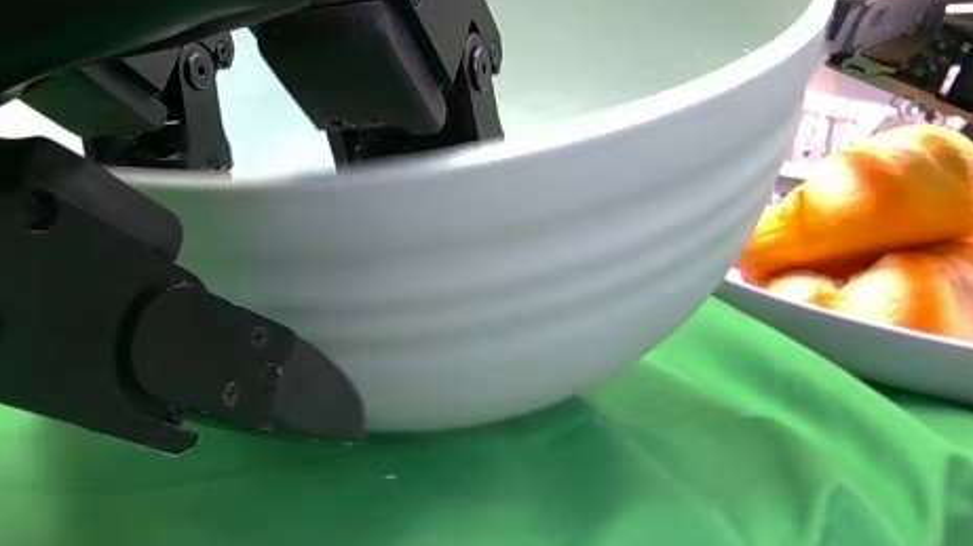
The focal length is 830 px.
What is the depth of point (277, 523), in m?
0.16
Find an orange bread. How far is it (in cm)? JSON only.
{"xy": [914, 186], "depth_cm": 30.7}
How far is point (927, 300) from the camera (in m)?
0.29
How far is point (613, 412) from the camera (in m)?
0.23
